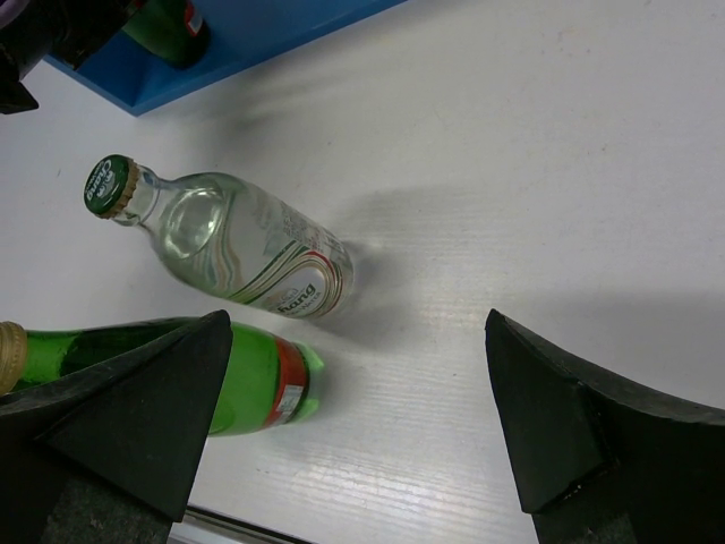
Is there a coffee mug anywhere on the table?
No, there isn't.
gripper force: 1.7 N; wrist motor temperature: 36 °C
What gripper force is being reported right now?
1.7 N
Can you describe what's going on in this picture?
A clear glass bottle and a green glass bottle are on a pale surface, seen from above between two dark gripper fingers. At the top left, part of another green bottle shows inside a blue container, with a dark object beside it.
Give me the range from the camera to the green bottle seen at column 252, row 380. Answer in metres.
0.25 metres
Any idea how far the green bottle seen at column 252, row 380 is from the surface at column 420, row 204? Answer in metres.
0.16 metres
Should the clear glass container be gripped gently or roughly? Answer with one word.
Gently
